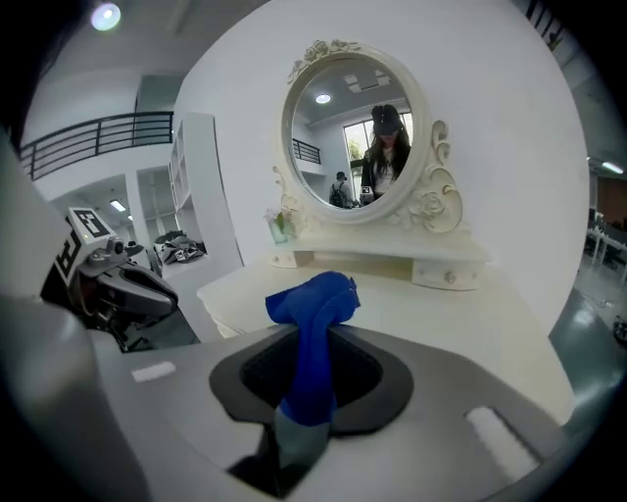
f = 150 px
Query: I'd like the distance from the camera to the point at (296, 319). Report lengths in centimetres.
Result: 10.0
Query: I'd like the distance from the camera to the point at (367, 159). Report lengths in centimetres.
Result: 41.6
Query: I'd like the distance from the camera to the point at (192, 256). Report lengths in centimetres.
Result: 107.6
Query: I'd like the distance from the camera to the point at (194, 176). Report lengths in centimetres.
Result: 81.3
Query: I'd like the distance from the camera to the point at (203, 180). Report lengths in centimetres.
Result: 86.8
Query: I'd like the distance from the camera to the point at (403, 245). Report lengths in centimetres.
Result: 36.2
